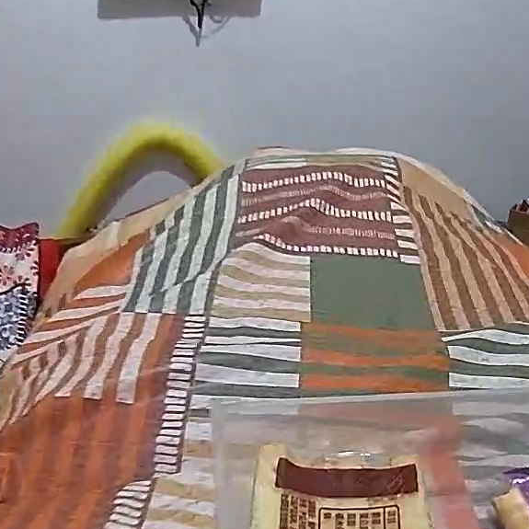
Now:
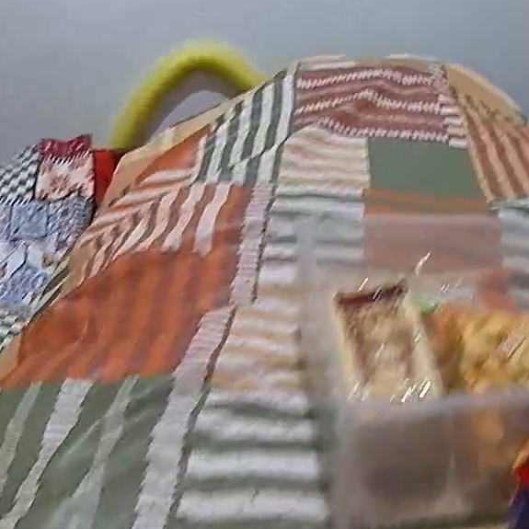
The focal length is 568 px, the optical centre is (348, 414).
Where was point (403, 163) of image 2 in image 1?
[348, 286]
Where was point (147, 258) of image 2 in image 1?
[69, 405]
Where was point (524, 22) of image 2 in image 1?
[488, 101]
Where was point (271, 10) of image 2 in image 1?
[231, 88]
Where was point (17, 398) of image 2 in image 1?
out of view
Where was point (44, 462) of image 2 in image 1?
out of view
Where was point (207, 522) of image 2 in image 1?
out of view
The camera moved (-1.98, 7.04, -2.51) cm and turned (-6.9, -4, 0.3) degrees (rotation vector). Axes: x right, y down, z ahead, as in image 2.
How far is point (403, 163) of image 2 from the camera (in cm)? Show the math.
Match in image 1: (348, 286)
Lens distortion: too large to triangulate
Depth by eye ~ 52.5 cm
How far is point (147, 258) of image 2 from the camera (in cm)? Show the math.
Match in image 1: (69, 405)
Lens distortion: too large to triangulate
Depth by eye ~ 40.9 cm
